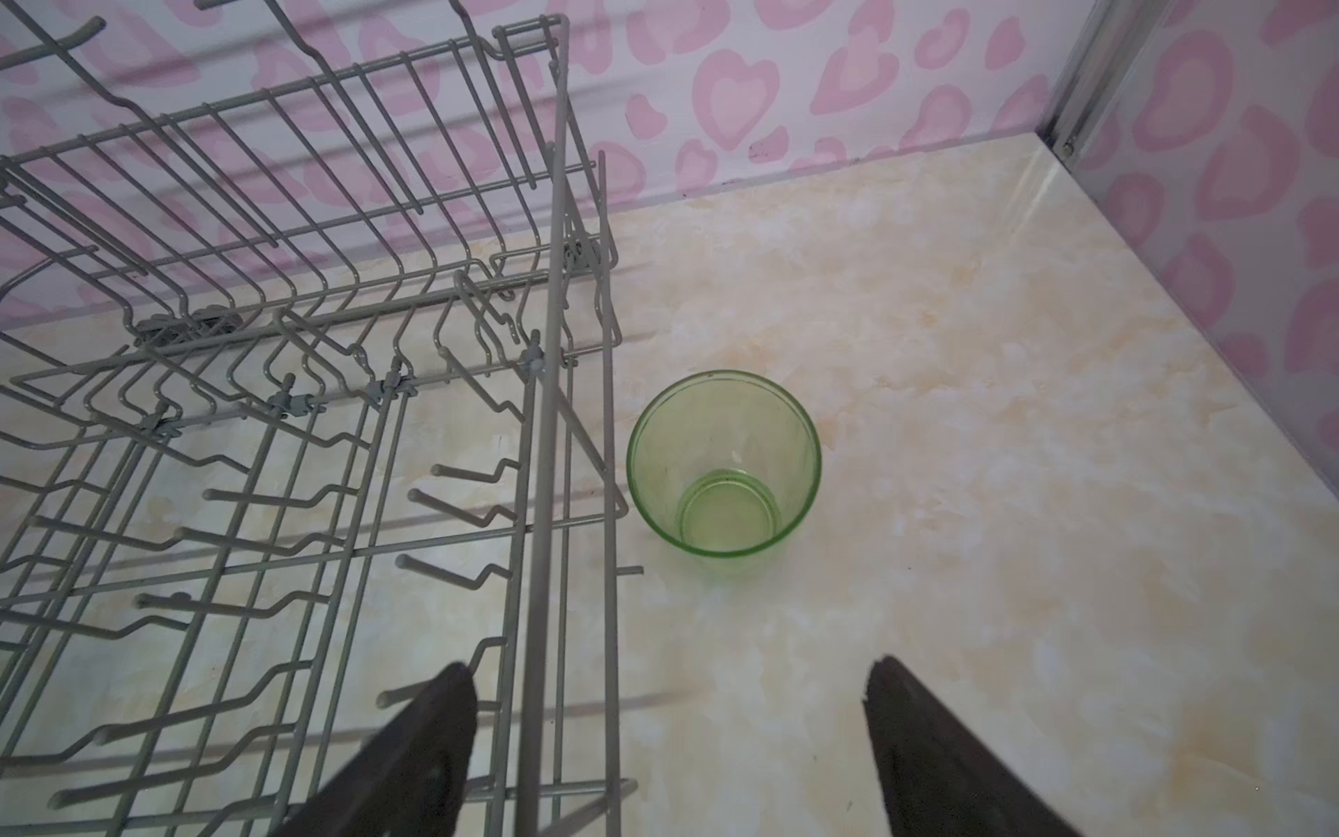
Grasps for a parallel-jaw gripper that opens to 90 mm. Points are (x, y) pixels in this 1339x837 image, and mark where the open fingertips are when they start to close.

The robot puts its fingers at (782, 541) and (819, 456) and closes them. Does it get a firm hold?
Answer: No

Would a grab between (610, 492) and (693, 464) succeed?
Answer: No

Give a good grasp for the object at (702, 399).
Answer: [[628, 566], [697, 506]]

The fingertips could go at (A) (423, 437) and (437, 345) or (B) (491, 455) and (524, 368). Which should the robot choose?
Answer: A

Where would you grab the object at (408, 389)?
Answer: [[453, 421], [473, 329]]

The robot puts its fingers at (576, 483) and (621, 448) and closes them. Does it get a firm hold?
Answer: Yes

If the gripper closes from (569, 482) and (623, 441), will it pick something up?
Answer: Yes

